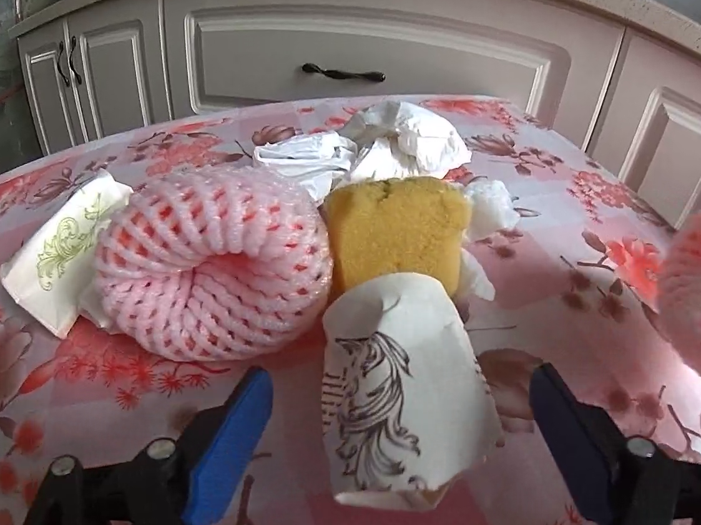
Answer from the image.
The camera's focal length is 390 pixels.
the printed paper wrapper at <408, 401> aperture needed: 5 centimetres
deeper of the printed paper wrapper at <408, 401> and the yellow sponge at <401, 224>: the yellow sponge
